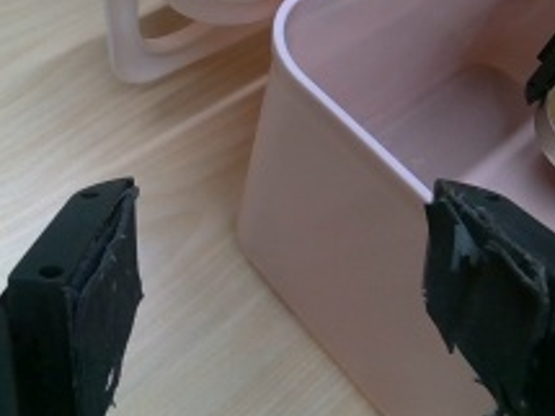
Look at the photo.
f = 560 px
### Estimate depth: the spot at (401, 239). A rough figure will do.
approximately 151 millimetres

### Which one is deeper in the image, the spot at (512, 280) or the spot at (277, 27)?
the spot at (277, 27)

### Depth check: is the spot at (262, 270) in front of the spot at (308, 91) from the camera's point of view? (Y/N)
N

